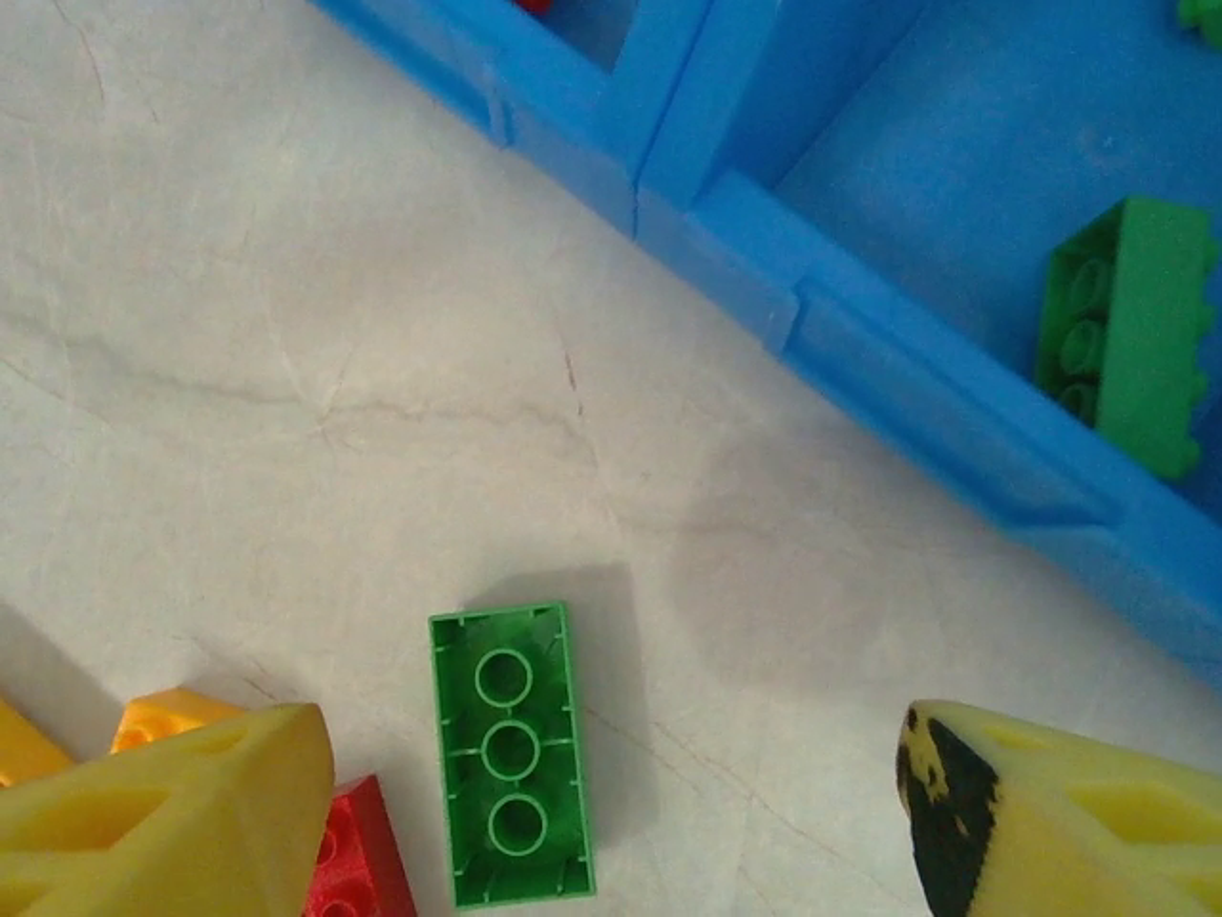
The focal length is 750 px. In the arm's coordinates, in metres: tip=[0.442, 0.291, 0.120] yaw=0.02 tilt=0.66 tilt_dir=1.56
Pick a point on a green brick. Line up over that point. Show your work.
Green brick: at (508, 751)
Spot straight below the gripper: (604, 677)
Gap right in the image ~ -0.021 m
Gap up in the image ~ -0.015 m
Image right, in the arm's axes = (cos(yaw), sin(yaw)) = (cos(0.02), sin(0.02)) = (1.000, 0.020)
Image up, in the arm's axes = (-sin(yaw), cos(yaw)) = (-0.020, 1.000)
Move = gap right * image right + gap up * image up = -0.021 * (1.000, 0.020) + (-0.015) * (-0.020, 1.000) = (-0.021, -0.015) m
New position = tip + move = (0.442, 0.291) + (-0.021, -0.015) = (0.421, 0.276) m
Length of the move = sqrt((-0.021)**2 + (-0.015)**2) = 0.026 m
Lined up to begin with (within 0.02 m)? 0.026 >= 0.02, so no
